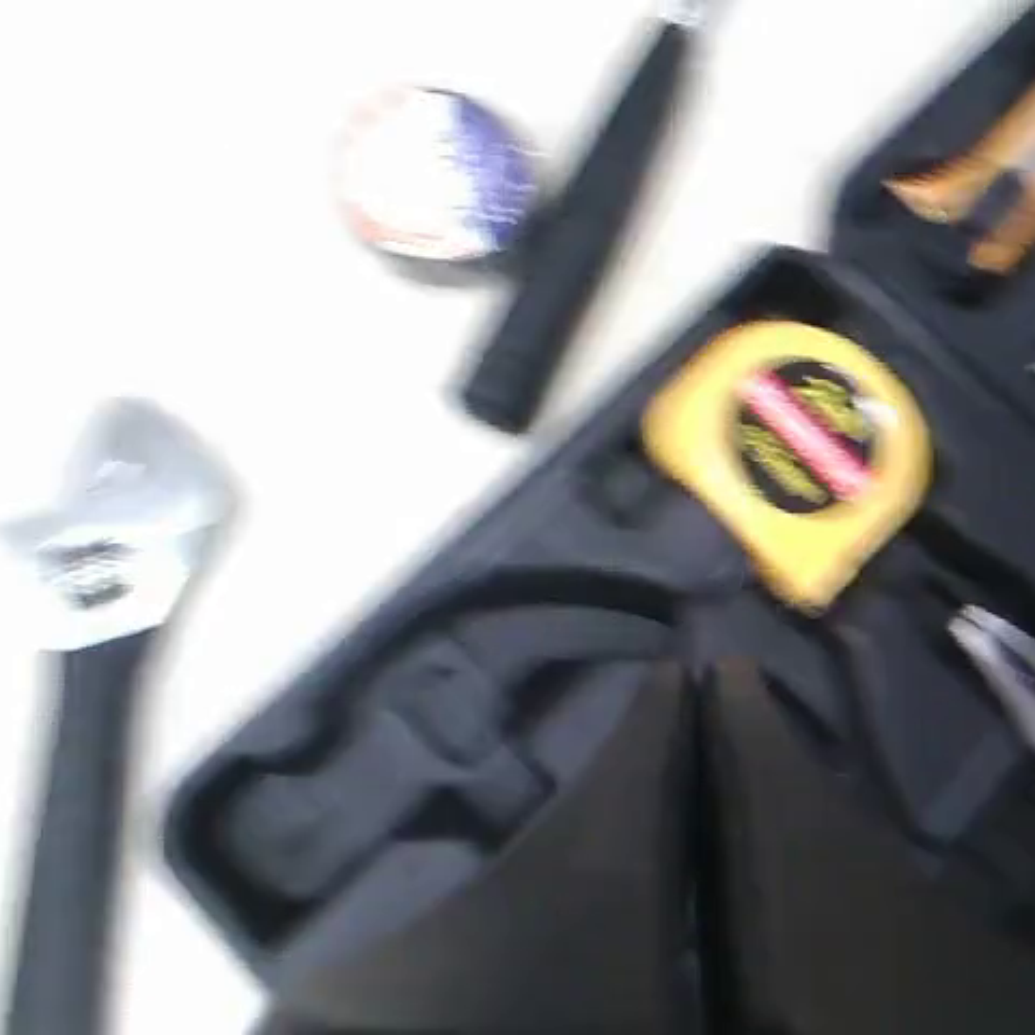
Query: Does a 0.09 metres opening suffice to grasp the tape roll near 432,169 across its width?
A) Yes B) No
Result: A)
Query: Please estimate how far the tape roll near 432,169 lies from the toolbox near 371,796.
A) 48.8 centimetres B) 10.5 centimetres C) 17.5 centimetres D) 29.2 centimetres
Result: C)
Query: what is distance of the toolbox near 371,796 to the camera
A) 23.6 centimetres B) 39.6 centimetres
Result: A)
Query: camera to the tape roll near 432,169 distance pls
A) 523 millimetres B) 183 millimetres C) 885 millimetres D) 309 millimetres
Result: D)
